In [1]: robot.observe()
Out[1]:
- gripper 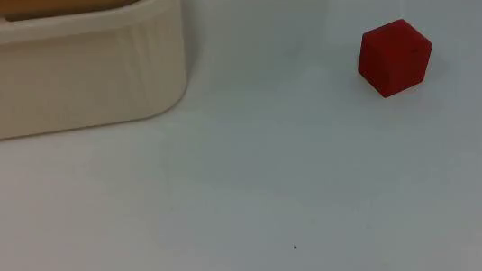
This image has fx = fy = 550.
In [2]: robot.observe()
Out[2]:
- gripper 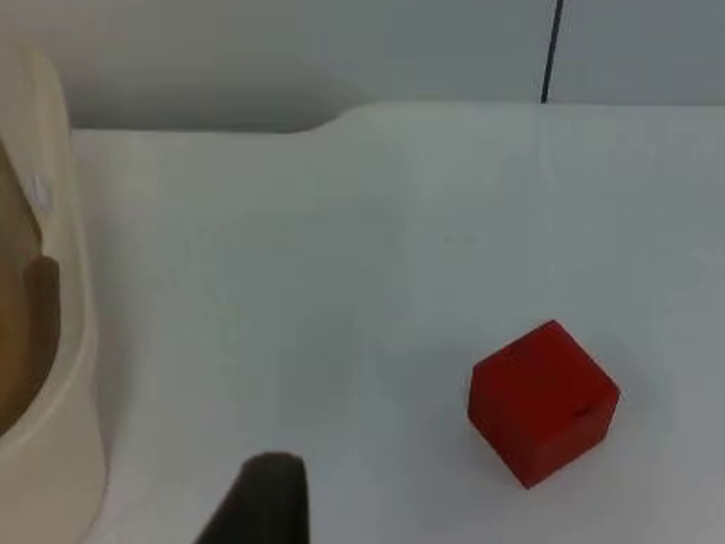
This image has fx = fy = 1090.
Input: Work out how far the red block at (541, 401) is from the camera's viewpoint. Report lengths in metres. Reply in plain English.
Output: Estimated at 0.511m.
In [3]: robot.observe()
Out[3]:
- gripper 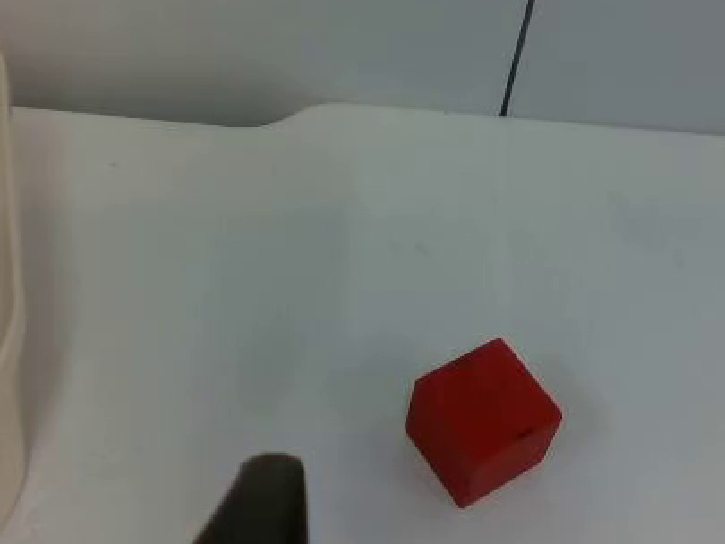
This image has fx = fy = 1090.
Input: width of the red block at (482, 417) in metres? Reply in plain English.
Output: About 0.068m.
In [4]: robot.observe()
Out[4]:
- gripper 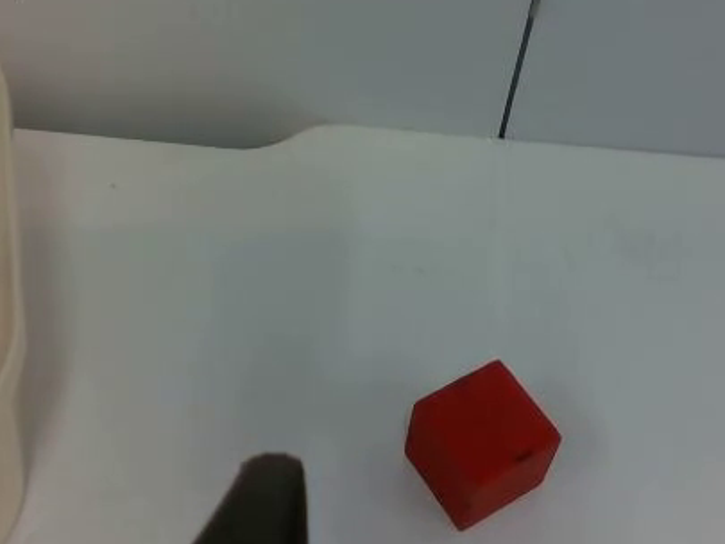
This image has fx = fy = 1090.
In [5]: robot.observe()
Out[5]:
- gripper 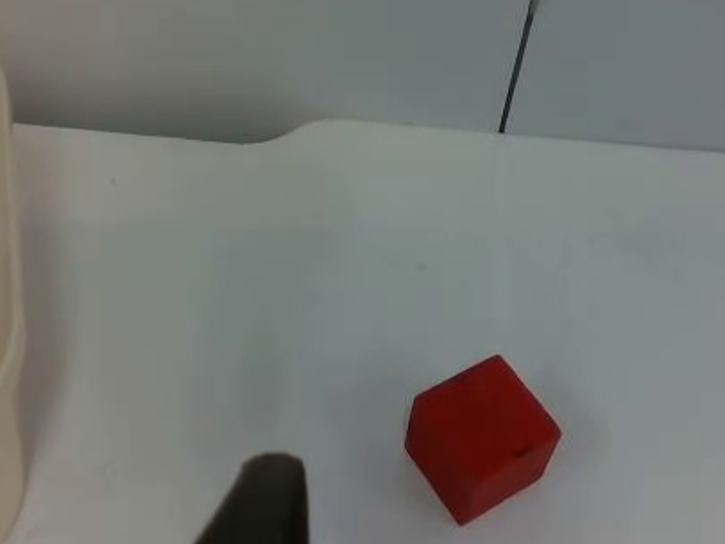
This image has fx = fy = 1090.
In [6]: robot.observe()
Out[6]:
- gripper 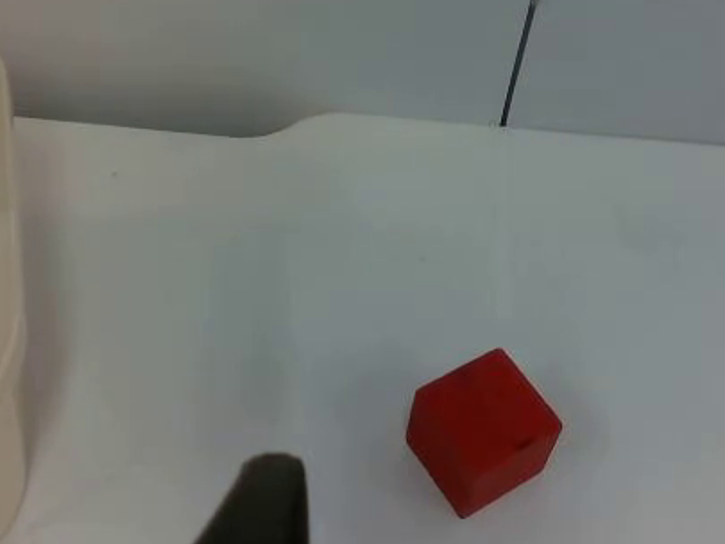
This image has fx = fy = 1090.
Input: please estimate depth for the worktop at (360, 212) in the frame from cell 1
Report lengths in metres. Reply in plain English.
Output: About 0.474m.
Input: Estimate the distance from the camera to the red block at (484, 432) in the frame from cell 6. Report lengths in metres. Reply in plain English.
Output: 0.498m, roughly.
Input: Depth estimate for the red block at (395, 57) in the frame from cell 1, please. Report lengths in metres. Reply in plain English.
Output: About 0.535m.
